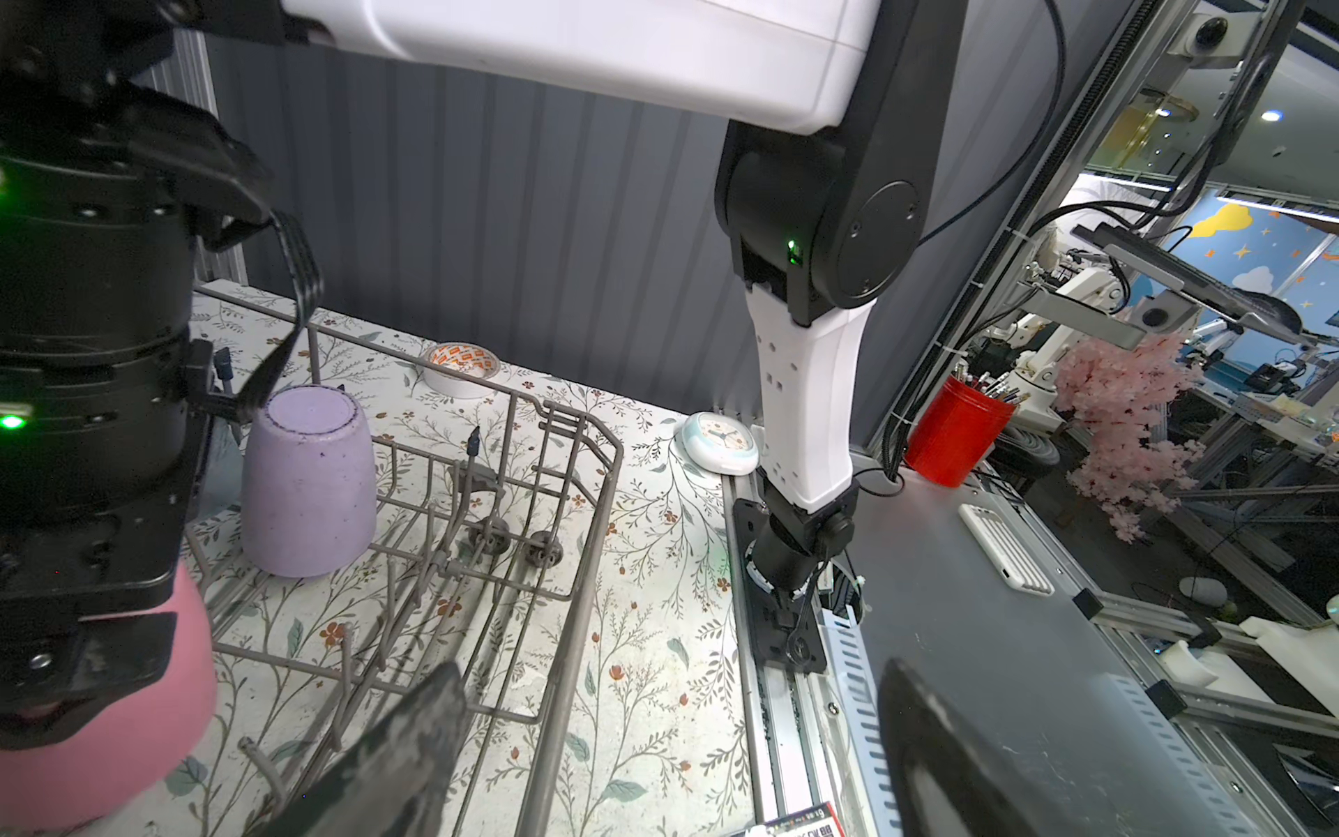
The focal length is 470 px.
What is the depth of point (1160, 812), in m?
0.42
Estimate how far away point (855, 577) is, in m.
0.54
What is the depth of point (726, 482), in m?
0.61
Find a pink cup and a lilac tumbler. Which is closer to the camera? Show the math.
Pink cup: at (141, 719), depth ≈ 18.9 cm
Lilac tumbler: at (309, 469), depth ≈ 27.9 cm
Comparison: 18.9 < 27.9
Closer to the camera: pink cup
